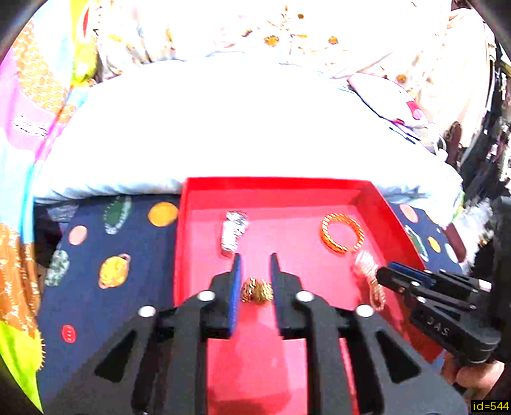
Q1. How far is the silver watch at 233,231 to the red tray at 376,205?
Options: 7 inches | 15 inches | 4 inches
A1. 7 inches

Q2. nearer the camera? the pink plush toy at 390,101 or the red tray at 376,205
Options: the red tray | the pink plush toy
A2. the red tray

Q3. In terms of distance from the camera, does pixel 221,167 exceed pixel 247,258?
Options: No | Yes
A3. Yes

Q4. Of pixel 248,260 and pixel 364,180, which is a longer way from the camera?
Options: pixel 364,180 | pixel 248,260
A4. pixel 364,180

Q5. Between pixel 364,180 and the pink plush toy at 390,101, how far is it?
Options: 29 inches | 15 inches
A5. 29 inches

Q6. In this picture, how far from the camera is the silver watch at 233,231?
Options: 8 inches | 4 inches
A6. 8 inches

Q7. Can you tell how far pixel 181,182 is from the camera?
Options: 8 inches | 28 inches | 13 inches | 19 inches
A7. 8 inches

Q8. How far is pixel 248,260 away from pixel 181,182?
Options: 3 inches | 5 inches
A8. 5 inches

